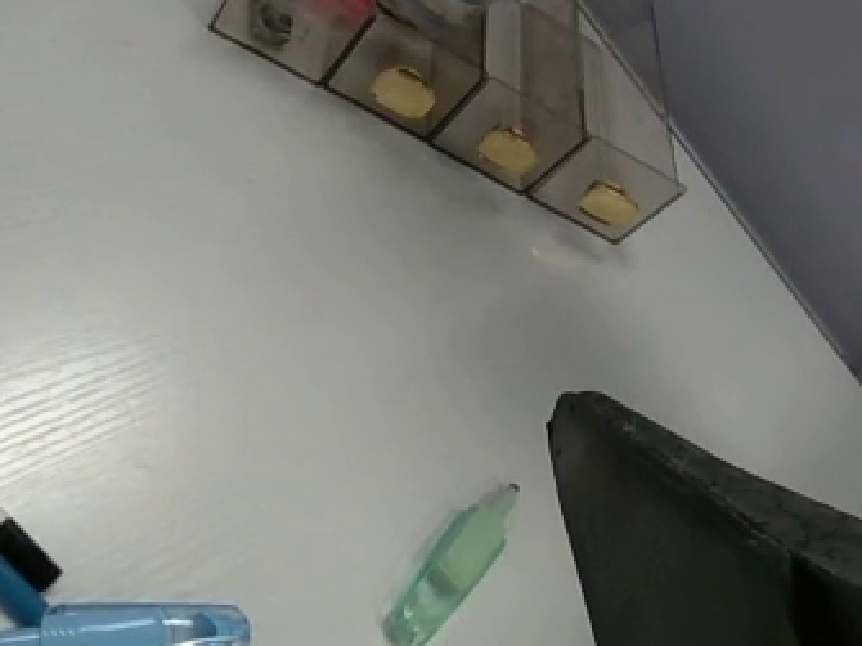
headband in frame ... false
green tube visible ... true
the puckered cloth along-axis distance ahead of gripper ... can't see any puckered cloth
